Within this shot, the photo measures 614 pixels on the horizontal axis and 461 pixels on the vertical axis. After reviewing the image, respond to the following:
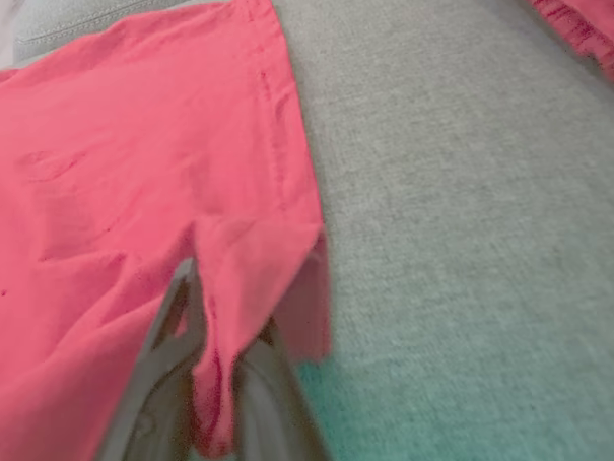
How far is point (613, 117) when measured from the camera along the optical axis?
17.9 cm

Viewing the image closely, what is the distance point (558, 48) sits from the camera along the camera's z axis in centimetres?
20.8

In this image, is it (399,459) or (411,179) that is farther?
(411,179)

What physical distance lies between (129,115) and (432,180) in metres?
0.137

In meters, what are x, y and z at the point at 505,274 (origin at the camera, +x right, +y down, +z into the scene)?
(0.053, 0.012, 0.148)

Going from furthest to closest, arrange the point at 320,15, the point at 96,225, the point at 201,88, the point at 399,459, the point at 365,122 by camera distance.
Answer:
the point at 320,15, the point at 201,88, the point at 365,122, the point at 96,225, the point at 399,459

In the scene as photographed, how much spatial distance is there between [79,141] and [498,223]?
172mm

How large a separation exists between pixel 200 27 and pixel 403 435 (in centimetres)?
23.1

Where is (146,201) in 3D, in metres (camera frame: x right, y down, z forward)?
(-0.058, -0.011, 0.176)

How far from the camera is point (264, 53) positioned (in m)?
0.234

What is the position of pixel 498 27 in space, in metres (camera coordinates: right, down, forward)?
(0.078, -0.084, 0.224)

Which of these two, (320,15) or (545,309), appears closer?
(545,309)

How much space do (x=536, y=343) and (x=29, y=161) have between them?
0.202 meters

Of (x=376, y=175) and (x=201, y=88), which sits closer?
(x=376, y=175)

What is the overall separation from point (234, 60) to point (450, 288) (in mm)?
150

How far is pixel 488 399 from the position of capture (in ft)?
0.423

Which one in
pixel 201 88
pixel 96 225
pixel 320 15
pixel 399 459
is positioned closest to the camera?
pixel 399 459

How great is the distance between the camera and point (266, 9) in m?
0.263

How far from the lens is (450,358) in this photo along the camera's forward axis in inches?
5.33

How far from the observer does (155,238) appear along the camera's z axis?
0.533 ft

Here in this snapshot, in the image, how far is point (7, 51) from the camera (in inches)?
54.25

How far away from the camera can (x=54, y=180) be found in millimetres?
196

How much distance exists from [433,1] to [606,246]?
0.151 m
